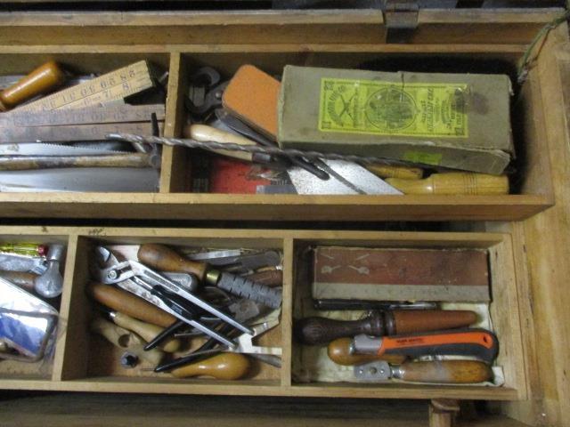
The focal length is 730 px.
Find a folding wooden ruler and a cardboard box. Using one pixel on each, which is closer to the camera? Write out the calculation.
Folding wooden ruler: at (98, 89), depth ≈ 95.4 cm
Cardboard box: at (399, 116), depth ≈ 86.0 cm
Depths: 86.0 < 95.4
Closer: cardboard box
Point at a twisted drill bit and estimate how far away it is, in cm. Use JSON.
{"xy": [248, 149], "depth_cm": 89.9}
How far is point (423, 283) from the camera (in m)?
0.949
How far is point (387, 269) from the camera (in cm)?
95.6
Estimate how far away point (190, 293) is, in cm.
94.9
